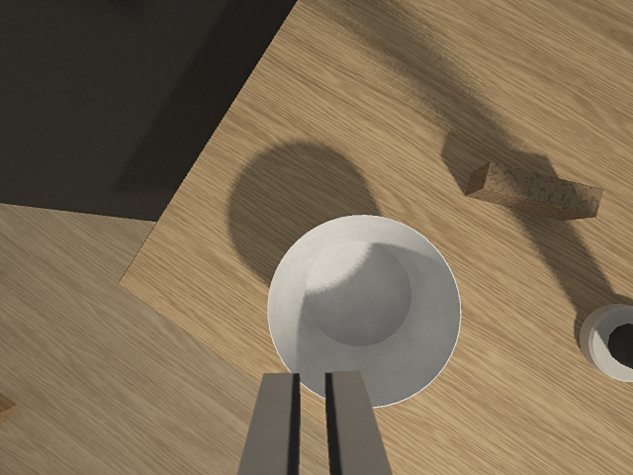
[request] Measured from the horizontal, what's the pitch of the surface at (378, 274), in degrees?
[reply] 0°.
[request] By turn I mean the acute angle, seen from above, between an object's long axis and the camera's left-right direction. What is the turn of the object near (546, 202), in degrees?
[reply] 15°.
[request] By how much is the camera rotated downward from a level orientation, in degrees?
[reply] 85°.
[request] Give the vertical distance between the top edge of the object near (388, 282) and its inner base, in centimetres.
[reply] 12.4 centimeters.
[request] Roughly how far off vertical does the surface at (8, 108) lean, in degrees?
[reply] 0°.
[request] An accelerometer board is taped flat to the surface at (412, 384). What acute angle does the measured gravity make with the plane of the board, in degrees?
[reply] 8°.
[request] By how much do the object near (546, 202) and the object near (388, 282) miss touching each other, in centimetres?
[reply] 10.3 centimeters.
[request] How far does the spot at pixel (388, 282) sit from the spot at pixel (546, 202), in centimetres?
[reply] 19.9 centimeters.
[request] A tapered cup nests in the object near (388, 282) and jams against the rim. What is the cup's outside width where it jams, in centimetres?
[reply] 18.2 centimeters.
